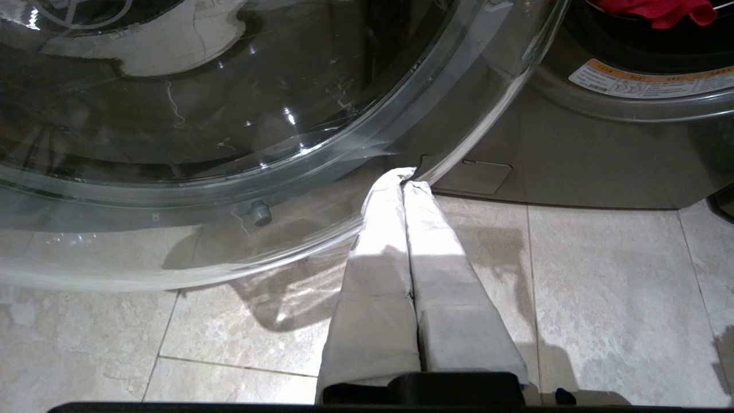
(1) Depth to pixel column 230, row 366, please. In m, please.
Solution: 0.640
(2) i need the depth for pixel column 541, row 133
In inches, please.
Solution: 23.1
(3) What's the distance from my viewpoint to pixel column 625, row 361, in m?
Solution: 0.663
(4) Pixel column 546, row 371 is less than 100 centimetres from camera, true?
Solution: yes
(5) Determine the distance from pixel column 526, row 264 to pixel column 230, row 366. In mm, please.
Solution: 583
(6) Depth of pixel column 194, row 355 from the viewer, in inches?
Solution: 25.4
